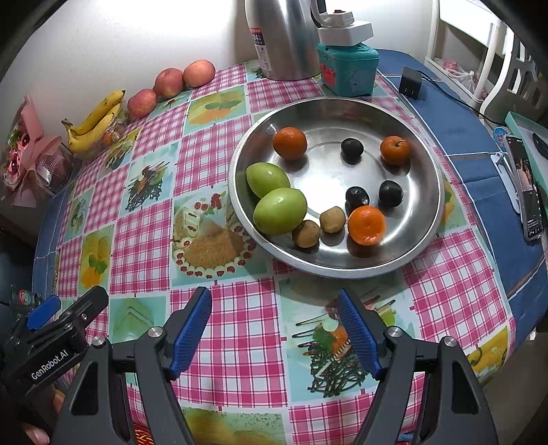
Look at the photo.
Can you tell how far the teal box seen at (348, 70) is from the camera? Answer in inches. 8.7 inches.
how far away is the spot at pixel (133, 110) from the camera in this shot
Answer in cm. The depth is 35.2 centimeters.
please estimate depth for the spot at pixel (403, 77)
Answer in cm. That's 23.0 centimeters.
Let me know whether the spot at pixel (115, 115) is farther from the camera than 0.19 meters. yep
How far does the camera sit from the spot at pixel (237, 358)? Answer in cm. The camera is 16.7 centimeters from the spot at pixel (237, 358).
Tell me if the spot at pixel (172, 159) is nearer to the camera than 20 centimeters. nope
